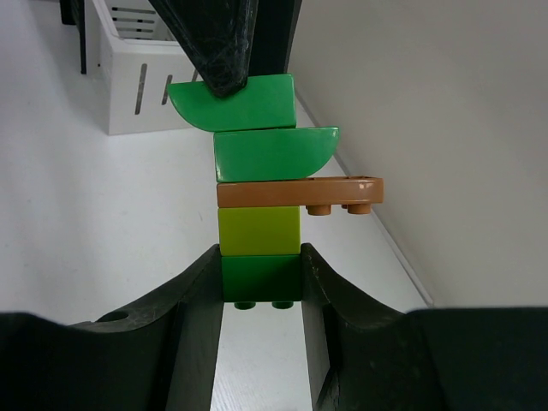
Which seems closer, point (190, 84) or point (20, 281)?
point (190, 84)

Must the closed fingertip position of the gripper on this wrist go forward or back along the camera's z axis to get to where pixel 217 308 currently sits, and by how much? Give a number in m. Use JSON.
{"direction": "back", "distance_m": 0.029}

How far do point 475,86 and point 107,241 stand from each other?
470 mm

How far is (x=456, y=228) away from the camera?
47.8 cm

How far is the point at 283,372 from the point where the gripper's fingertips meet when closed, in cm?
27.4

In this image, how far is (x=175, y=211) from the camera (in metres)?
0.411

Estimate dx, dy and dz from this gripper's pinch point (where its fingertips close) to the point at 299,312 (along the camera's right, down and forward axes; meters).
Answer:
(0.034, 0.109, 0.264)

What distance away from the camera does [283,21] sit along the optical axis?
0.535ft

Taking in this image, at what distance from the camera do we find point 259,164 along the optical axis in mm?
127

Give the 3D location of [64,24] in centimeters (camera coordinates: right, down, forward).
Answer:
(-30.5, -26.5, 48.4)

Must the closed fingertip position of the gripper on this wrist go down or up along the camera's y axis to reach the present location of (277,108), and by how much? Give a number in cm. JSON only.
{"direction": "up", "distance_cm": 5.6}

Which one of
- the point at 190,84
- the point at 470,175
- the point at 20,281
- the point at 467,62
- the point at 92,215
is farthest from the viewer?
the point at 470,175

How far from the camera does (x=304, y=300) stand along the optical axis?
124 mm

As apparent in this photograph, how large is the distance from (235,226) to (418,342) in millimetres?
100

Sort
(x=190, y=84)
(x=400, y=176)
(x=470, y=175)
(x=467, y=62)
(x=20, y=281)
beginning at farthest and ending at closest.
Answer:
(x=400, y=176), (x=470, y=175), (x=467, y=62), (x=20, y=281), (x=190, y=84)

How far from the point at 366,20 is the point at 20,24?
48.8 cm

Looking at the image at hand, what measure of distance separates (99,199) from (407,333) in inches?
15.86

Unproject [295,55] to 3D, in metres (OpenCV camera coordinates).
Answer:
(0.039, -0.297, 0.656)

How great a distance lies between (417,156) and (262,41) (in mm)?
400

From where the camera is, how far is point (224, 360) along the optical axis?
35.1cm

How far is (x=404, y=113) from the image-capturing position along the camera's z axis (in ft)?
1.643

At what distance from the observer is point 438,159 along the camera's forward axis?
1.562 feet

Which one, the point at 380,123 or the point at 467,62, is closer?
the point at 467,62

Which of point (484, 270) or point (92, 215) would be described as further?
point (484, 270)

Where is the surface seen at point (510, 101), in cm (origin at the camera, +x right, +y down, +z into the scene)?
(27.4, -12.4, 39.0)

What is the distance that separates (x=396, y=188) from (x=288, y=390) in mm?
342

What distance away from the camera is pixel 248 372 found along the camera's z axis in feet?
1.162
